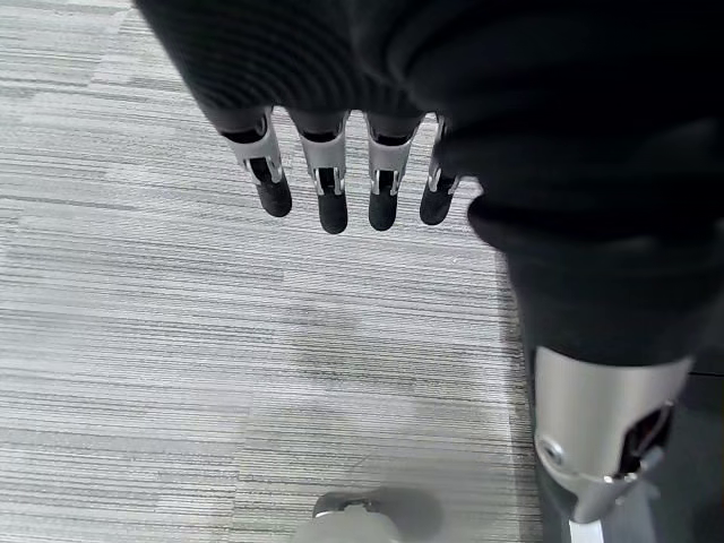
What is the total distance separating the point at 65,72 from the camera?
706 mm

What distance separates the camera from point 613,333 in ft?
0.197

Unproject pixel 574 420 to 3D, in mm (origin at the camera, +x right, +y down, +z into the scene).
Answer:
(41, 26, 72)

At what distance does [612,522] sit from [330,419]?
347mm

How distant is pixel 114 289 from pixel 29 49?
2.017ft

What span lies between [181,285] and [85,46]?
0.607 meters

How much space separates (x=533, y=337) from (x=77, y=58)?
1033mm

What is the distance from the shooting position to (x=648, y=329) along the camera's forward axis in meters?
0.058

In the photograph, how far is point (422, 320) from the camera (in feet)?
1.903

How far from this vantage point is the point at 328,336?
1.827ft

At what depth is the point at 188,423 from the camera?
19.51 inches

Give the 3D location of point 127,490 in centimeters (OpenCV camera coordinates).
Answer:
(-31.5, 25.9, 46.2)

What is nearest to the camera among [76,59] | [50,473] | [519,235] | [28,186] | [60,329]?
[519,235]

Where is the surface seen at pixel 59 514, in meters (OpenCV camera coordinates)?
(-0.394, 0.283, 0.446)

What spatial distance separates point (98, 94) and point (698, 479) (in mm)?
1116

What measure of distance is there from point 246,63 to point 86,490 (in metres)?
0.599

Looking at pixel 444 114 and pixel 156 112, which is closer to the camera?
pixel 444 114

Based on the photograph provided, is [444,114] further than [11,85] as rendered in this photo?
No

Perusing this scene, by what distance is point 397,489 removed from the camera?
1.603 feet

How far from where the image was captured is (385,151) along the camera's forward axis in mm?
143

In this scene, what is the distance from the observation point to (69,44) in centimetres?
73.6

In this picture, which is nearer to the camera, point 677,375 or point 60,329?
point 677,375

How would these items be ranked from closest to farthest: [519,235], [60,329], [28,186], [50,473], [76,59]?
[519,235]
[50,473]
[60,329]
[28,186]
[76,59]
